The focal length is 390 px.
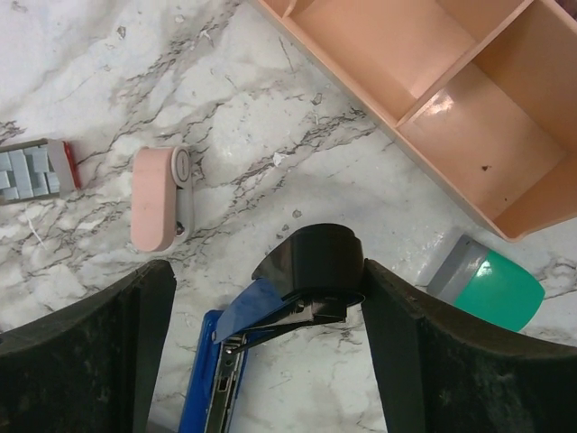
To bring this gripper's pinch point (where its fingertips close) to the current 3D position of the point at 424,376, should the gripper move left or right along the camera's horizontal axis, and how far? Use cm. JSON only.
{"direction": "right", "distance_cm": 3.8}

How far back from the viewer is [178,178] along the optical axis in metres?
0.24

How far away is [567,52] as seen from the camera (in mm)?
152

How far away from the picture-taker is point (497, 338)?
7.4 cm

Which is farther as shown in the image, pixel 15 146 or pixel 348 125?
pixel 15 146

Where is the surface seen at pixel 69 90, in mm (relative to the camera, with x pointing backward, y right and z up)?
(-266, -152, 87)

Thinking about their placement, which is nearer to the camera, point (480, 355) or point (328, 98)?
point (480, 355)

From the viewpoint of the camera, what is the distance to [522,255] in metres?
0.24

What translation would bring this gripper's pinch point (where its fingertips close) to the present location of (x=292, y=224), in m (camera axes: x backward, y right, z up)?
(-0.107, 0.012, 0.015)

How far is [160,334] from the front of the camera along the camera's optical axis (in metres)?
0.13

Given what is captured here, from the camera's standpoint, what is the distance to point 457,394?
0.222 ft

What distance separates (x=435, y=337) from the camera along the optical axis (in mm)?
78

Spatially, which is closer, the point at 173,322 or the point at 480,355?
the point at 480,355

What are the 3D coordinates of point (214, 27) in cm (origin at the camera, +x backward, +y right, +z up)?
(-24.4, -4.7, 11.9)

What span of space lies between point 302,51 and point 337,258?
13.2 cm

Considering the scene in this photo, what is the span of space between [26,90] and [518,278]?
1.120 ft

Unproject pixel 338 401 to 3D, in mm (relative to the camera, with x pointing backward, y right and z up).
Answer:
(-269, 34, -128)

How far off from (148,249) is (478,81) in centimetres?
21.3

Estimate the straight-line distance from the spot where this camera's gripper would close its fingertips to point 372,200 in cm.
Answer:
11.8

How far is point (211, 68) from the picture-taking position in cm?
24.8

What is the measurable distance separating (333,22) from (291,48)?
0.132ft

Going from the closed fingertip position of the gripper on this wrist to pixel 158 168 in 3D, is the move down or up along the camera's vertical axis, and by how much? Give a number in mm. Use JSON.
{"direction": "up", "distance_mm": 48}

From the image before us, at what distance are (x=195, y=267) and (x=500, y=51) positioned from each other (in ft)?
0.72

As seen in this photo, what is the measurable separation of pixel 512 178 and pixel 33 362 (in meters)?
0.24

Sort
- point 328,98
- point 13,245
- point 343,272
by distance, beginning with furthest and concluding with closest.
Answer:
point 13,245 > point 328,98 > point 343,272

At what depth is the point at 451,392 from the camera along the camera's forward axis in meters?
0.07

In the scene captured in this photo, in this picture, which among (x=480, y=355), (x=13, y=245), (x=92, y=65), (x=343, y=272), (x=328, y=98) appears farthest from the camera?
(x=13, y=245)
